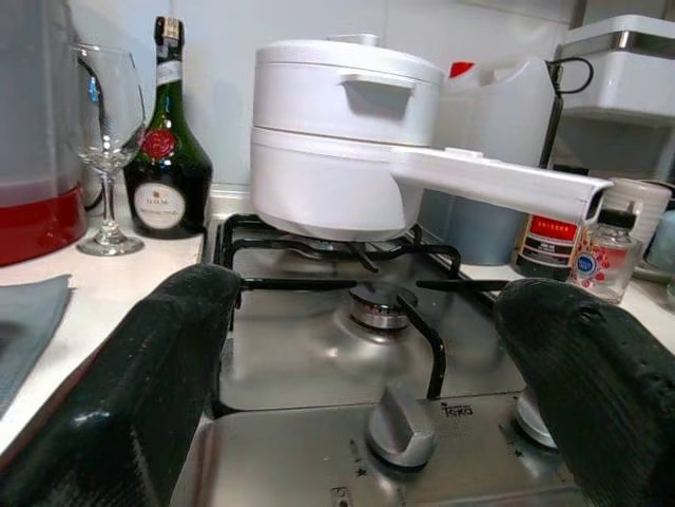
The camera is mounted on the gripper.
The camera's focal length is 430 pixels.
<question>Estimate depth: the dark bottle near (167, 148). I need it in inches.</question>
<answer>It's roughly 18.7 inches from the lens.</answer>
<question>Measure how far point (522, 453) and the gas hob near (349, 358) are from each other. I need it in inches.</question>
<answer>Somewhere around 4.6 inches.</answer>
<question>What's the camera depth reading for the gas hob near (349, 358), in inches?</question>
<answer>I'd say 11.3 inches.</answer>
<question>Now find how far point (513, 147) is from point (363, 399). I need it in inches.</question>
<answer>That's roughly 15.0 inches.</answer>
